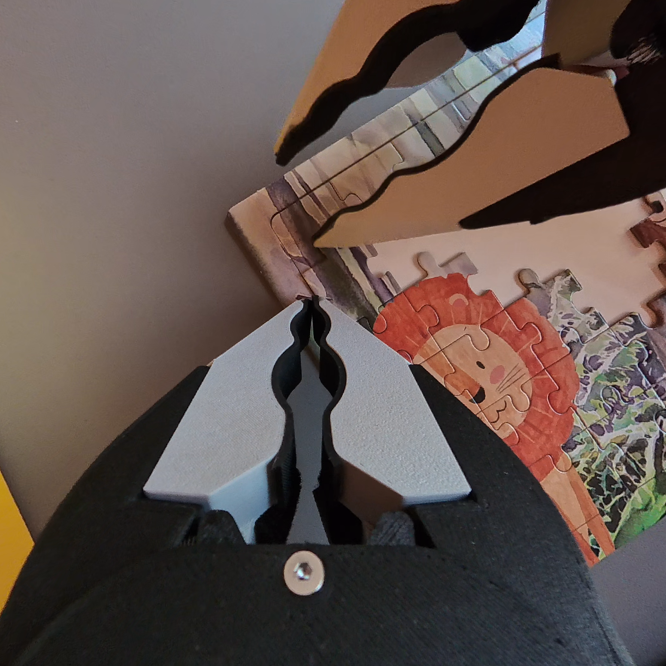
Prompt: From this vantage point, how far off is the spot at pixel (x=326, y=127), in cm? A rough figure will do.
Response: roughly 13 cm

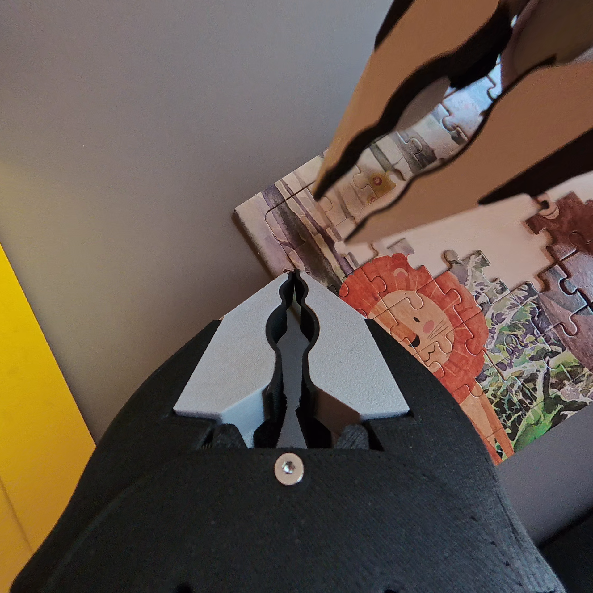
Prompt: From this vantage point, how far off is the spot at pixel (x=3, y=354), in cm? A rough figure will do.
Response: roughly 13 cm

